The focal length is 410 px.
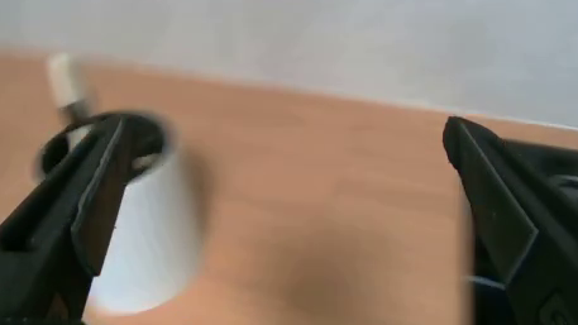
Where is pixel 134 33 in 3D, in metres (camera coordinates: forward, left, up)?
(0.963, 0.377, 0.315)

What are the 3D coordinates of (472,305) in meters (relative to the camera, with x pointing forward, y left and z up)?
(0.513, -0.216, -0.169)

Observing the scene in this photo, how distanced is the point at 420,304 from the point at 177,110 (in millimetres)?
581

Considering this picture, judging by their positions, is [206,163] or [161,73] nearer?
[206,163]

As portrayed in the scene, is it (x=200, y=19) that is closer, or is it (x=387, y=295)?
(x=387, y=295)

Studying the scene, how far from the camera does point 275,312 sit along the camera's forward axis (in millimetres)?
501

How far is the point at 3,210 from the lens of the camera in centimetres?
62.1

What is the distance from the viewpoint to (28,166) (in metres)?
0.706

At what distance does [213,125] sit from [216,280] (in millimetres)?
352

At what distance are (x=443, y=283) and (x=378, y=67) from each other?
479mm

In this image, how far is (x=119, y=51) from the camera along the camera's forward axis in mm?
1014

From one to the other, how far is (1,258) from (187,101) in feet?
2.749

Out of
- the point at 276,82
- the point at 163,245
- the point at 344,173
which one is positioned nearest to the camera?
the point at 163,245

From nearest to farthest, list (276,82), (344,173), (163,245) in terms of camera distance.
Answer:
(163,245), (344,173), (276,82)

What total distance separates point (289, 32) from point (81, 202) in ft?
2.717

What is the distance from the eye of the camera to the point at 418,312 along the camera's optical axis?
504mm

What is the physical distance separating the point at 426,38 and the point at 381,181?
0.316m

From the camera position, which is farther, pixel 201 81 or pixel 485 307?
pixel 201 81

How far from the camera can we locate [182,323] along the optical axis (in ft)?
1.605

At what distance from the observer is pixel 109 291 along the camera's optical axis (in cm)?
47.2

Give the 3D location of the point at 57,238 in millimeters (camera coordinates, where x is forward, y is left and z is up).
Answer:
(74, 43, -14)

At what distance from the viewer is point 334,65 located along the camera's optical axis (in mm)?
882

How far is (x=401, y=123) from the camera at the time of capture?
812mm
